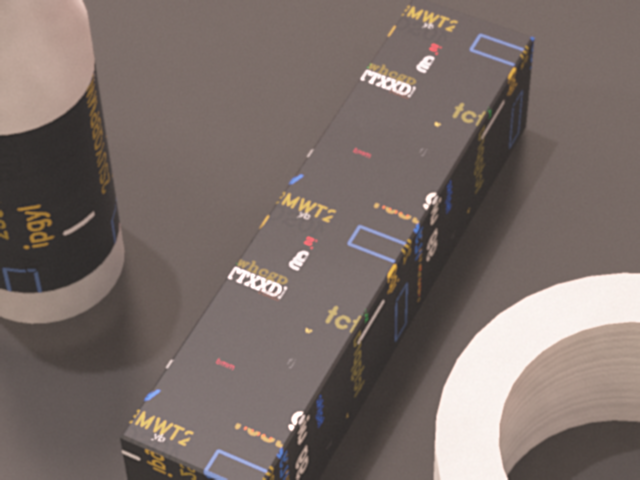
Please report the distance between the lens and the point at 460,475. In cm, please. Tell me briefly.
Somewhere near 51.0 cm.
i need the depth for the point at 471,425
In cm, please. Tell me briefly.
Maybe 51.9 cm.
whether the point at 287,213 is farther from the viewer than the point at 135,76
no
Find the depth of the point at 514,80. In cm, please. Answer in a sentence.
Its depth is about 60.8 cm.
